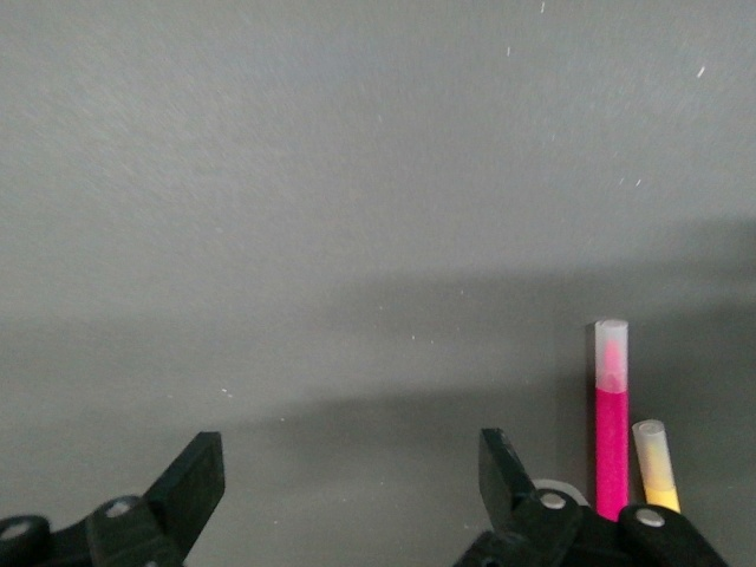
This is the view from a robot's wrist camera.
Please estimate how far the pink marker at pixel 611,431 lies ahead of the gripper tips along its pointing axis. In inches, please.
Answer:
2.9 inches
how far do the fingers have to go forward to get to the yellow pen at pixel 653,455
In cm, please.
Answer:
7.6 centimetres
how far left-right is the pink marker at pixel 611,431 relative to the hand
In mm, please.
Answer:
131 millimetres to the right
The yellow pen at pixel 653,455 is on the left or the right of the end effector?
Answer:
right
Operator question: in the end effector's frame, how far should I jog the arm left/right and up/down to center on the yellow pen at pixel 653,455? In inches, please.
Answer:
6.1 inches to the right, then 1.3 inches down
